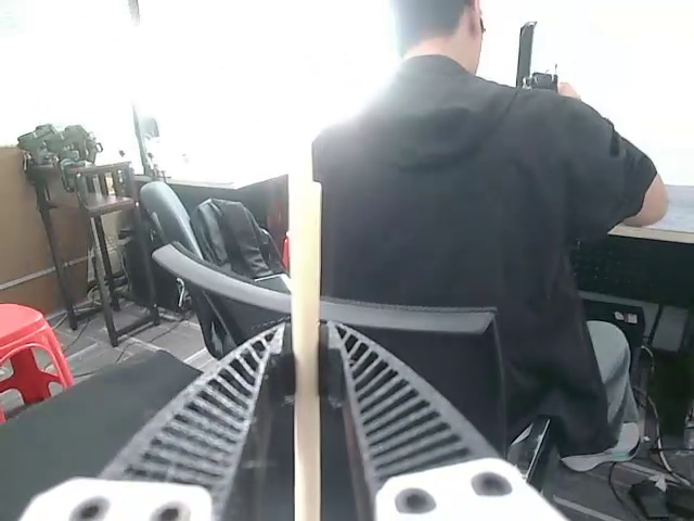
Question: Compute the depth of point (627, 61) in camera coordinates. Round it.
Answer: It's about 140 centimetres away.

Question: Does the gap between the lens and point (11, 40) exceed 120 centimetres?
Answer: yes

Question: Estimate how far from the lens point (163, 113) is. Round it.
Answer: Its depth is about 267 centimetres.

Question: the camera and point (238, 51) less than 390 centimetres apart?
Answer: yes

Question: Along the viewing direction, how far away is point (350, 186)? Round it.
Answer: It's 58 centimetres away.

